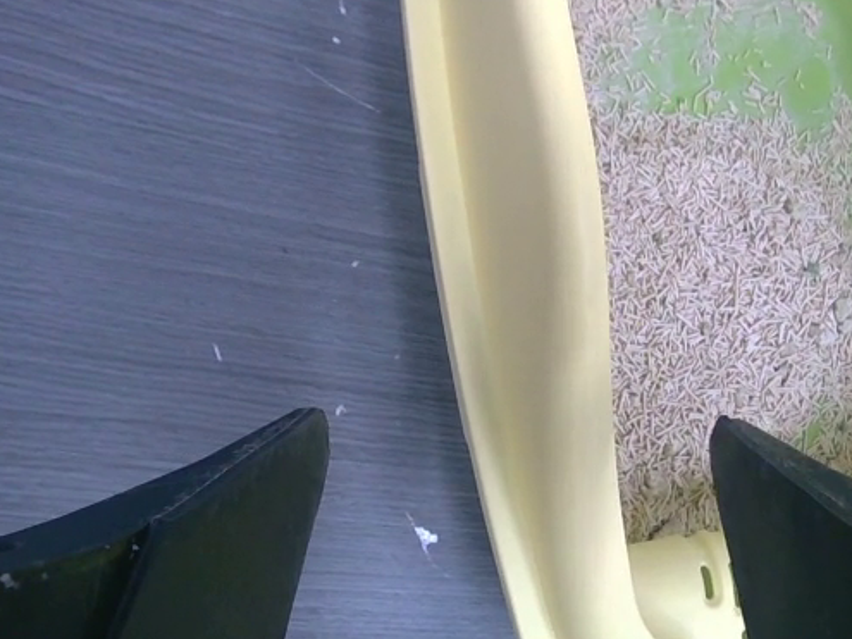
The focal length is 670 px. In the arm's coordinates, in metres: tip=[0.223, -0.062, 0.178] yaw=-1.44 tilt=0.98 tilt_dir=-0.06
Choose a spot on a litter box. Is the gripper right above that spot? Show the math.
Litter box: pixel (632, 631)
Where the gripper would land: (421, 411)
Error right in the picture ≈ 0.055 m
Error up in the picture ≈ -0.068 m
Picture right, in the arm's axes = (cos(yaw), sin(yaw)) = (cos(-1.44), sin(-1.44)) = (0.130, -0.991)
Picture up, in the arm's axes = (-sin(yaw), cos(yaw)) = (0.991, 0.130)
Move = error right × picture right + error up × picture up = 0.055 × (0.130, -0.991) + (-0.068) × (0.991, 0.130) = (-0.060, -0.063) m
New position = tip + move = (0.223, -0.062) + (-0.060, -0.063) = (0.163, -0.125) m
Length of the move = √((-0.060)² + (-0.063)²) = 0.087 m
Lined up (within 0.02 m)? 0.087 ≥ 0.02, so no
